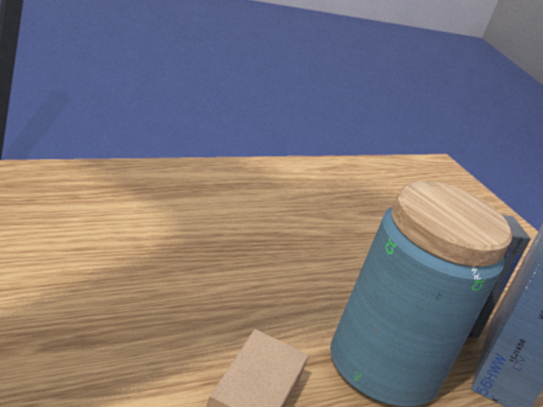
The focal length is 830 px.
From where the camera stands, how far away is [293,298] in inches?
23.07

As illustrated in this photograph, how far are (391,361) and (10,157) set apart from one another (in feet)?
6.324

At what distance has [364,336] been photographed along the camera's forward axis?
1.648ft

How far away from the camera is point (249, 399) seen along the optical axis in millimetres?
457

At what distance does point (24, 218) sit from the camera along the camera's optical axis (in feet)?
1.891

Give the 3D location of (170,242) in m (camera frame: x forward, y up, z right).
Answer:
(0.602, -0.028, -0.073)

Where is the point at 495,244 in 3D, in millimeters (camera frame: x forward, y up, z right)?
(465, -23, 125)

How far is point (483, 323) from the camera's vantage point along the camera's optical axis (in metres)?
0.599

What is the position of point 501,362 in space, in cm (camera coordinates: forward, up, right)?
(53.8, -10.3, 14.8)

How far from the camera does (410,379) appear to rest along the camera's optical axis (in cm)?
50.1

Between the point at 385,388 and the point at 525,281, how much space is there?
11.3 centimetres

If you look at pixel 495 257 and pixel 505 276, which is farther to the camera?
pixel 505 276

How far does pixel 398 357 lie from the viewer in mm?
494

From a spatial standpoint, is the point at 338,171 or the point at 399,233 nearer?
the point at 399,233

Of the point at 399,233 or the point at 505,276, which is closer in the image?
the point at 399,233

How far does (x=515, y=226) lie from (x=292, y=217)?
0.611 ft

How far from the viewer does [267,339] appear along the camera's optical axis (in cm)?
50.4

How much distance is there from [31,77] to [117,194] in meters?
2.187

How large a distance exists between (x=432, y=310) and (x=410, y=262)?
32 mm

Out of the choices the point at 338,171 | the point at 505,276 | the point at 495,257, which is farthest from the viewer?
the point at 338,171

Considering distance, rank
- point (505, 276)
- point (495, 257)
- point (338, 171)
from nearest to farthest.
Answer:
point (495, 257) < point (505, 276) < point (338, 171)

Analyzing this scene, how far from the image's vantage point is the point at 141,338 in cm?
50.8

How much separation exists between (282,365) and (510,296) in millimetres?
180
